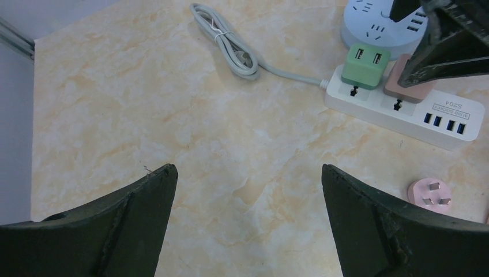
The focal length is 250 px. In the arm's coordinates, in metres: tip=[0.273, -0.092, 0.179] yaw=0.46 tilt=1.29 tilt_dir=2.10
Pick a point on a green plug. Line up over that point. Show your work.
Green plug: at (367, 57)
Going straight down, the gripper lands at: (282, 208)
Gap right in the image ≈ 0.106 m
Gap up in the image ≈ 0.134 m
Image right, in the arm's axes = (cos(yaw), sin(yaw)) = (cos(0.46), sin(0.46)) = (0.896, 0.444)
Image up, in the arm's axes = (-sin(yaw), cos(yaw)) = (-0.444, 0.896)
Move = gap right × image right + gap up × image up = 0.106 × (0.896, 0.444) + 0.134 × (-0.444, 0.896) = (0.035, 0.167) m
Goal = tip + move = (0.273, -0.092) + (0.035, 0.167) = (0.308, 0.075) m
Length of the move = √(0.035² + 0.167²) = 0.171 m
Already lined up (within 0.02 m)? 0.171 ≥ 0.02, so no
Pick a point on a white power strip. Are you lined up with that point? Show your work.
White power strip: at (442, 120)
Going straight down, the gripper lands at: (282, 208)
Gap right in the image ≈ 0.178 m
Gap up in the image ≈ 0.079 m
Image right, in the arm's axes = (cos(yaw), sin(yaw)) = (cos(0.46), sin(0.46)) = (0.896, 0.444)
Image up, in the arm's axes = (-sin(yaw), cos(yaw)) = (-0.444, 0.896)
Move = gap right × image right + gap up × image up = 0.178 × (0.896, 0.444) + 0.079 × (-0.444, 0.896) = (0.124, 0.150) m
Goal = tip + move = (0.273, -0.092) + (0.124, 0.150) = (0.397, 0.058) m
Length of the move = √(0.124² + 0.150²) = 0.195 m
Lined up (within 0.02 m)? 0.195 ≥ 0.02, so no
